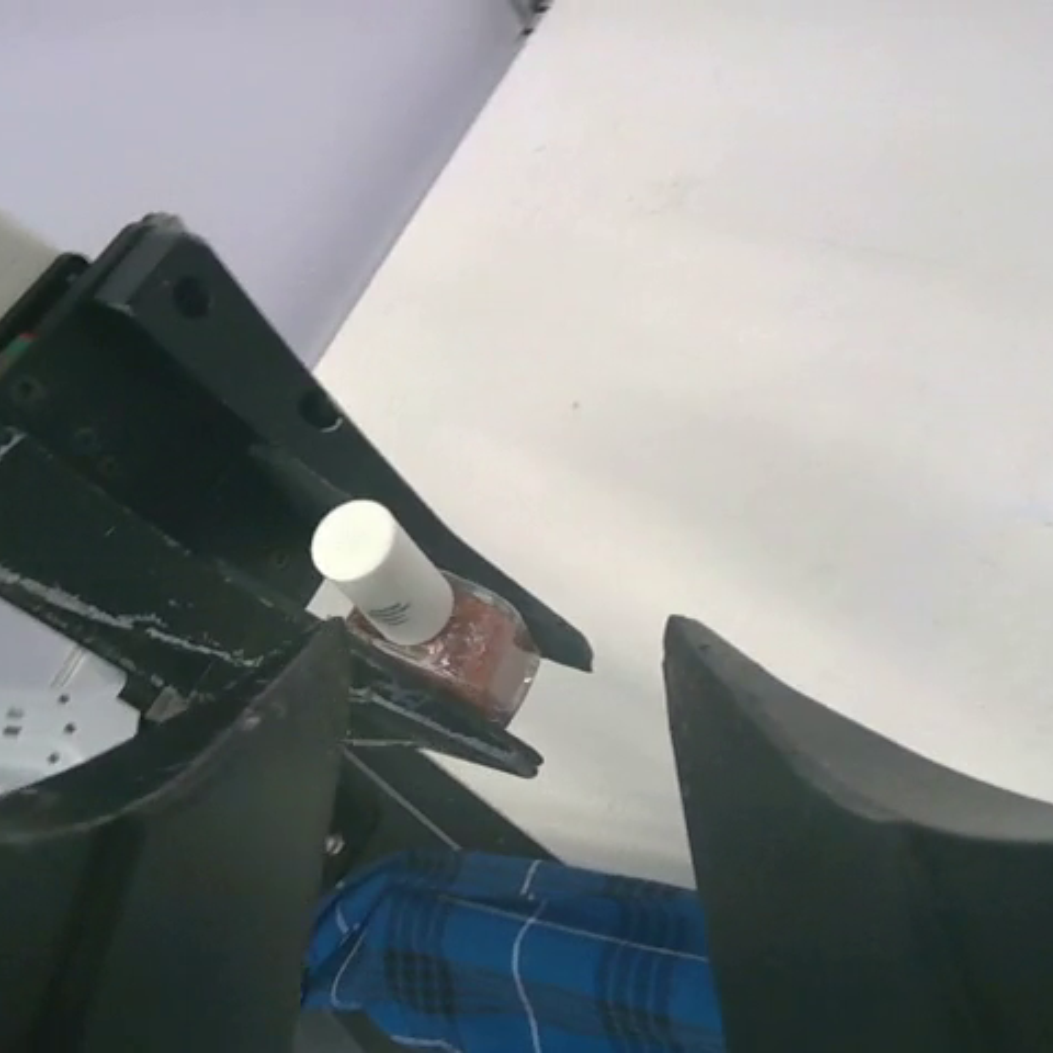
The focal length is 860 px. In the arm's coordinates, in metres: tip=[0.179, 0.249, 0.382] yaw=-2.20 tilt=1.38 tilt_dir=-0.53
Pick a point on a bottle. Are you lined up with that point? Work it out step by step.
Bottle: at (463, 637)
Going straight down, the gripper lands at: (851, 858)
Offset right in the image ≈ -0.017 m
Offset up in the image ≈ 0.008 m
Image right, in the arm's axes = (cos(yaw), sin(yaw)) = (cos(-2.20), sin(-2.20)) = (-0.589, -0.808)
Image up, in the arm's axes = (-sin(yaw), cos(yaw)) = (0.808, -0.589)
Move = offset right × image right + offset up × image up = -0.017 × (-0.589, -0.808) + 0.008 × (0.808, -0.589) = (0.016, 0.009) m
Goal = tip + move = (0.179, 0.249) + (0.016, 0.009) = (0.195, 0.258) m
Length of the move = √(0.016² + 0.009²) = 0.018 m
Lined up (within 0.02 m)? 0.018 < 0.02, so yes
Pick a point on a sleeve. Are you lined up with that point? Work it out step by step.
Sleeve: at (536, 955)
Going straight down, the gripper lands at: (851, 858)
Offset right in the image ≈ -0.154 m
Offset up in the image ≈ -0.044 m
Image right, in the arm's axes = (cos(yaw), sin(yaw)) = (cos(-2.20), sin(-2.20)) = (-0.589, -0.808)
Image up, in the arm's axes = (-sin(yaw), cos(yaw)) = (0.808, -0.589)
Move = offset right × image right + offset up × image up = -0.154 × (-0.589, -0.808) + (-0.044) × (0.808, -0.589) = (0.055, 0.150) m
Goal = tip + move = (0.179, 0.249) + (0.055, 0.150) = (0.234, 0.399) m
Length of the move = √(0.055² + 0.150²) = 0.160 m
Lined up (within 0.02 m)? 0.160 ≥ 0.02, so no
